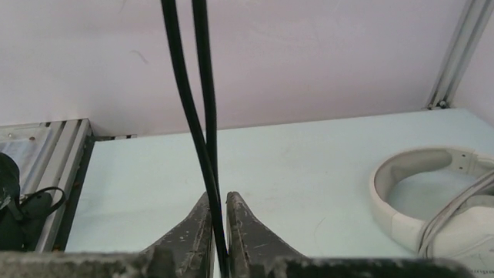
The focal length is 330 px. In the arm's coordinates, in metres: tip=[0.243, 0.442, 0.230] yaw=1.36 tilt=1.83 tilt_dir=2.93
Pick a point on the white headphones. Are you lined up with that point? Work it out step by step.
White headphones: at (462, 213)
Spot straight below the gripper: below the picture
Gap right in the picture ≈ 0.235 m
Gap up in the picture ≈ 0.120 m
Picture right, in the arm's axes = (cos(yaw), sin(yaw)) = (cos(1.36), sin(1.36)) = (0.209, 0.978)
Picture up, in the arm's axes = (-sin(yaw), cos(yaw)) = (-0.978, 0.209)
Move = gap right × picture right + gap up × picture up = 0.235 × (0.209, 0.978) + 0.120 × (-0.978, 0.209) = (-0.068, 0.255) m
New position = tip + move = (0.243, 0.442) + (-0.068, 0.255) = (0.175, 0.697) m
Distance to move = √((-0.068)² + 0.255²) = 0.264 m
Lined up (within 0.02 m)? 0.264 ≥ 0.02, so no
